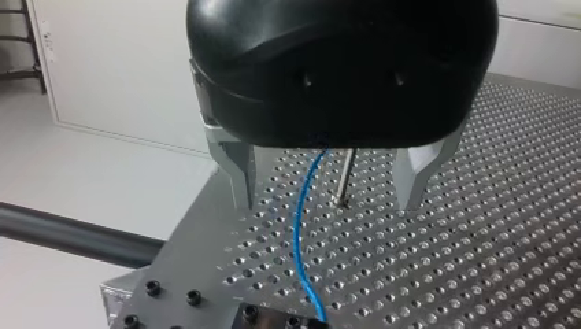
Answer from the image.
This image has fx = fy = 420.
- Report the point-to-point distance between the surface at 65,173 and the thin post at 345,177.
- Approx. 1.36 m
- Report the point-to-point distance between the surface at 485,200 and the surface at 113,119.
- Approx. 1.51 m
- Report the point-to-point distance between the surface at 166,117 and the surface at 6,189.
- Approx. 0.57 m
- Report the point-to-point distance between the surface at 114,230 and the surface at 37,267.
- Approx. 0.97 m
- Is the surface at 113,119 further back in the scene than the thin post at 345,177? (Y/N)
- Y
- Which is nearer to us in this shot, the surface at 114,230 or the surface at 485,200?
- The surface at 114,230
